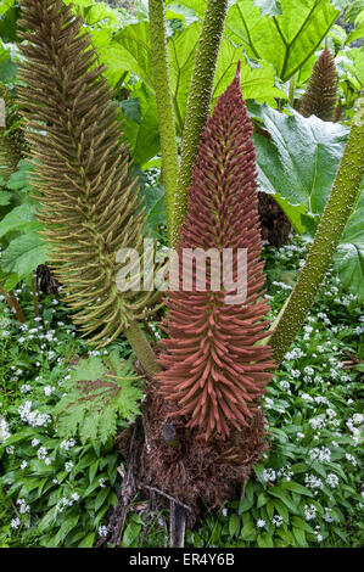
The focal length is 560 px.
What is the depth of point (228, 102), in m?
0.91
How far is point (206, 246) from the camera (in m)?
0.95
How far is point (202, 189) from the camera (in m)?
0.94
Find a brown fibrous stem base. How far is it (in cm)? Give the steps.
Pixel: (180, 466)
Endpoints: (118, 492), (263, 438)
Size in pixels = √((263 - 118)² + (492 - 438)²) = 155 px
Physical size ≈ 36.3 cm
Depth = focal length · physical size / size in pixels = 560 · 36.3 / 155 = 131.1 cm
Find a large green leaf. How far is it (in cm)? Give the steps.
Pixel: (298, 158)
Endpoints: (290, 110), (301, 230)
Size in pixels = √((301 - 290)² + (230 - 110)²) = 121 px
Physical size ≈ 32.5 cm
Depth = focal length · physical size / size in pixels = 560 · 32.5 / 121 = 150.4 cm
